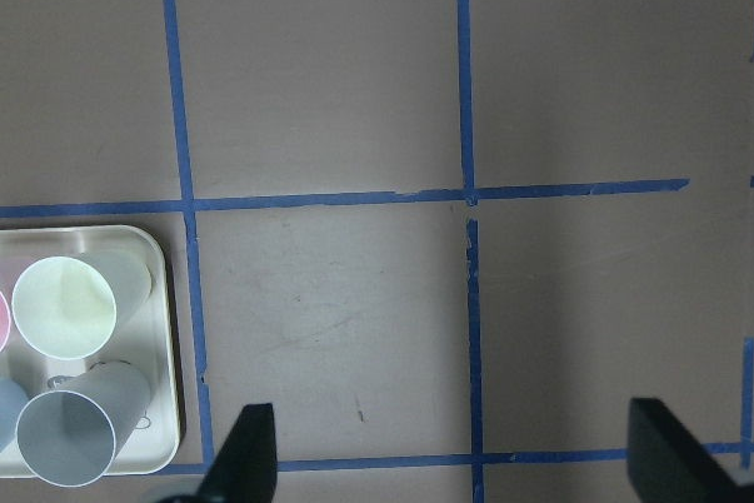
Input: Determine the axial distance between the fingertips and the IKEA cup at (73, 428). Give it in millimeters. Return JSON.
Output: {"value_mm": 285}
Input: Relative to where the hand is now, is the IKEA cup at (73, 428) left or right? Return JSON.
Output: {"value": "left"}
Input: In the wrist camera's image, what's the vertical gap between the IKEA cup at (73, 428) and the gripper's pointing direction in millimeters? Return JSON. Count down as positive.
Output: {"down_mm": 151}
